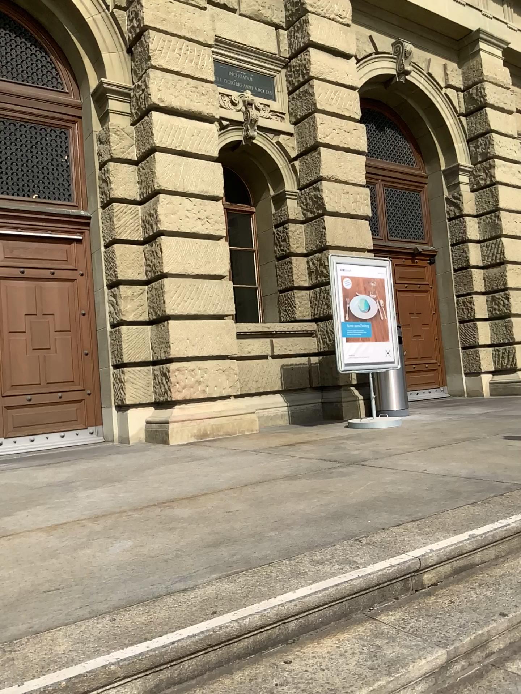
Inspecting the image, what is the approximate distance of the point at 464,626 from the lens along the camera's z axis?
1848mm

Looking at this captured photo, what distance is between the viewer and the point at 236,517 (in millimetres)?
2826

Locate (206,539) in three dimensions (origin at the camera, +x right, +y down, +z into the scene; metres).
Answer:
(-0.23, 0.86, 2.49)

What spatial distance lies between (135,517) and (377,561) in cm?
141

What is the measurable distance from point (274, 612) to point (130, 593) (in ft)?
1.69

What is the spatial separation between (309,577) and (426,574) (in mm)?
525

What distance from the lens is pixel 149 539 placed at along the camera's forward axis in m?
2.55

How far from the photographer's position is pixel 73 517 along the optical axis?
3.15 meters

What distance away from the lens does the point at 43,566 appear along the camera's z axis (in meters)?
2.30

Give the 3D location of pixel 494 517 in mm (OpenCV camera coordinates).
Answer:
(989, 752, 2439)

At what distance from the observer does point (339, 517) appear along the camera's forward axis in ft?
8.85

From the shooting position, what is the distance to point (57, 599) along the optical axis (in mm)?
1933

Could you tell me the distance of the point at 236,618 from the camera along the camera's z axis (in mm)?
1688

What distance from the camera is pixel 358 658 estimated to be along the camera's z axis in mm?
1687

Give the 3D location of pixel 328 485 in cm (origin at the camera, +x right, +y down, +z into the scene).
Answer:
(41, 87, 343)
